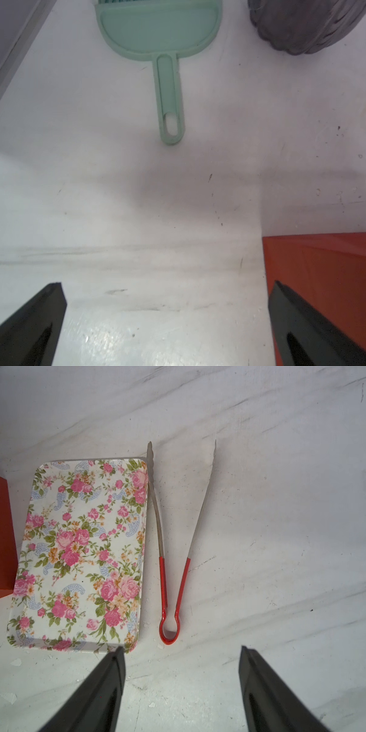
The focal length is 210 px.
Gripper-to-green hand brush seen at (159, 31) alignment offset, please. Give it in centimetres.
For a straight-on approach to the green hand brush seen at (159, 31), shift the end effector 1.5 cm left and 11.9 cm up.
If the end effector travels 40 cm straight along where it's pointed, does it stop short of the green hand brush seen at (159, 31)?
no
